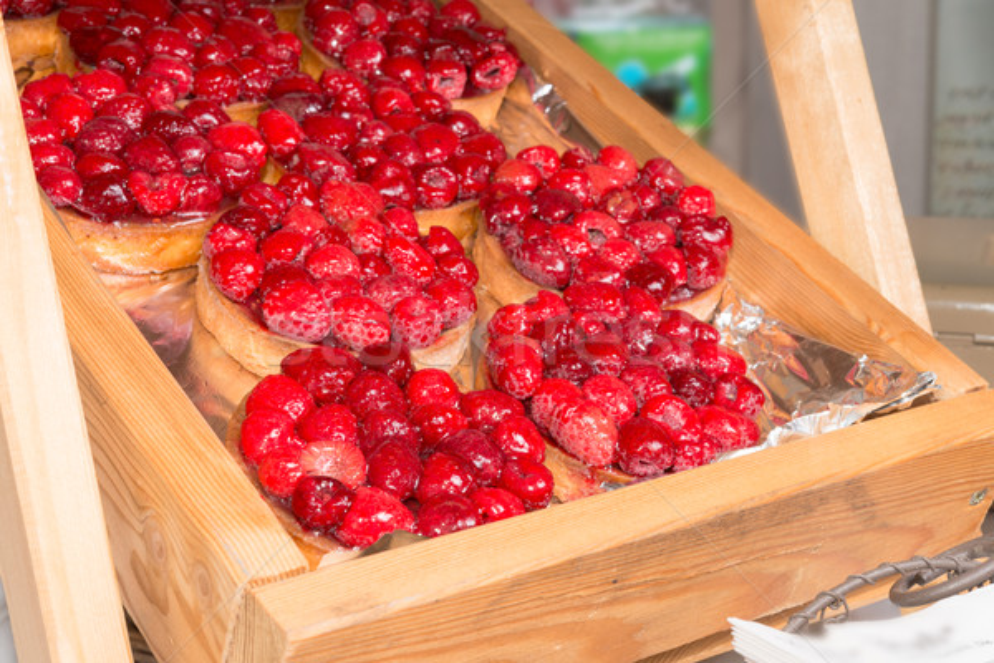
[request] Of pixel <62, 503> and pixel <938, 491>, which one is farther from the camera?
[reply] pixel <938, 491>
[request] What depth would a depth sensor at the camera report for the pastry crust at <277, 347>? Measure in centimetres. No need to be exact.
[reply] approximately 58 centimeters
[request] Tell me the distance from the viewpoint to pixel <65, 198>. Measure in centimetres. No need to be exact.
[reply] approximately 60 centimeters
